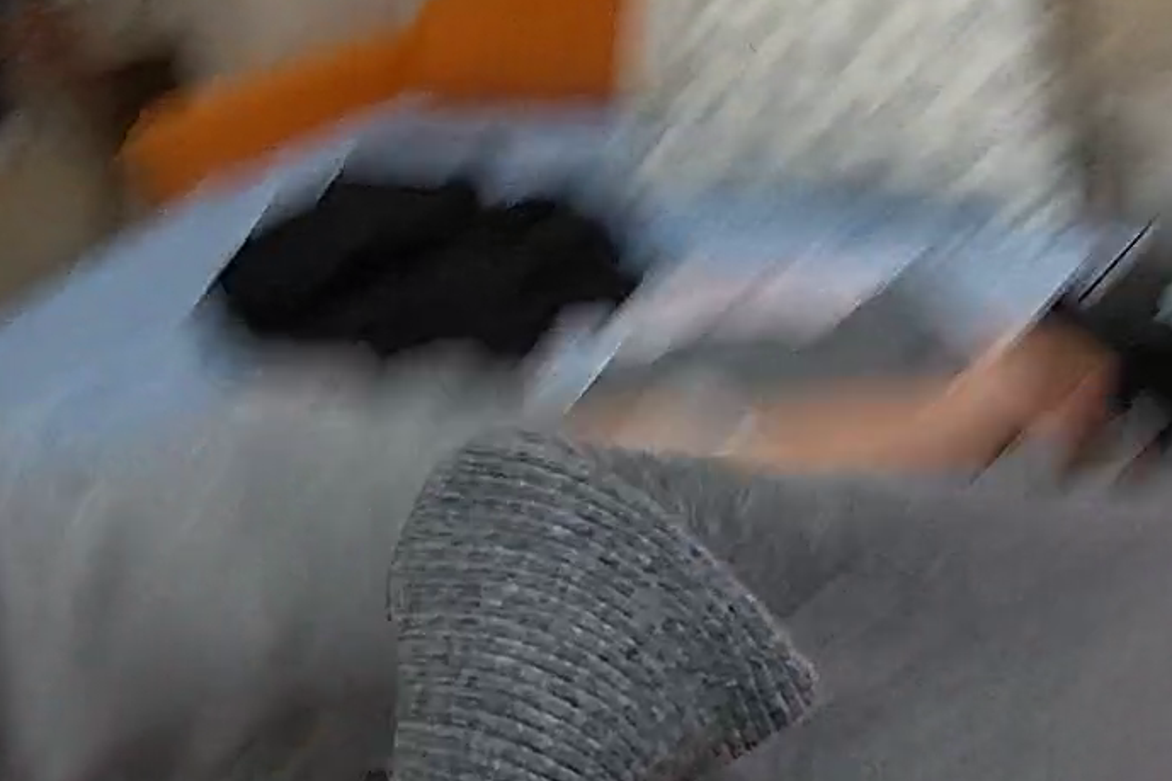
What does the black garment near column 380, row 267 measure lengthwise? [meters]

0.34

